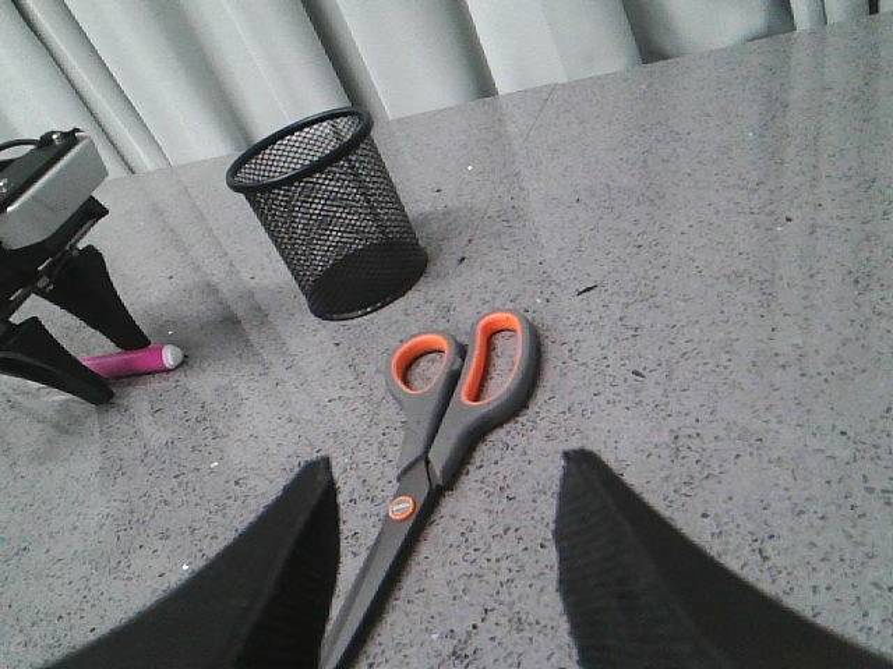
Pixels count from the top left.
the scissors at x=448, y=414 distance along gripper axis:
16.7cm
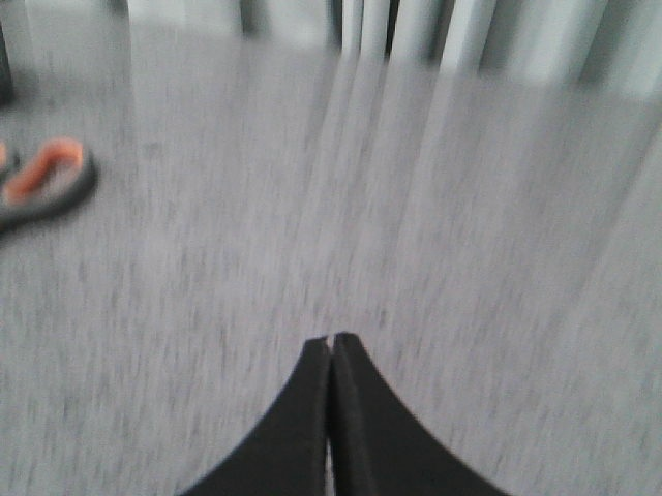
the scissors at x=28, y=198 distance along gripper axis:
14.6cm
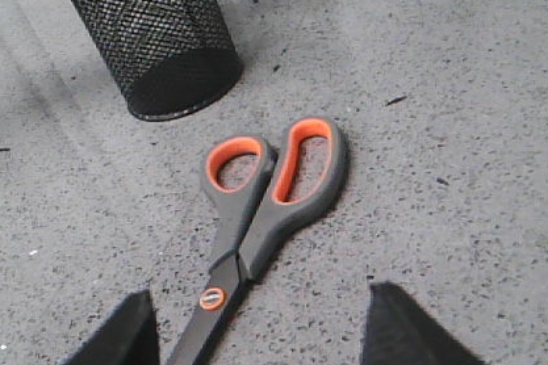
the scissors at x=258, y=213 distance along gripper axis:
17.1cm
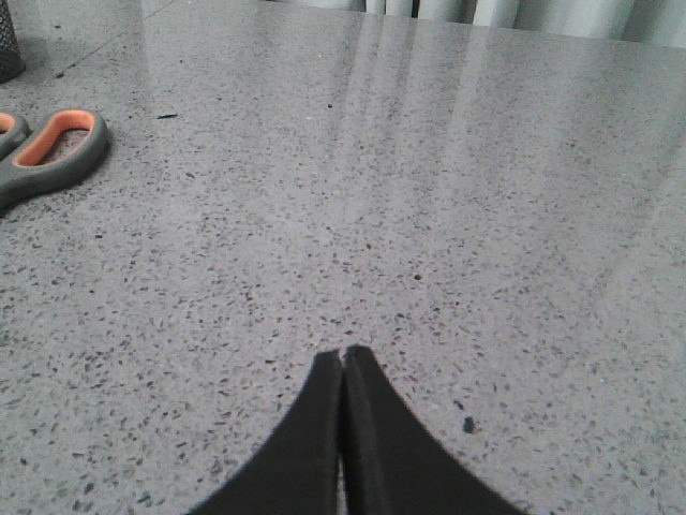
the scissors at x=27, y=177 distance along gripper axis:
13.3cm
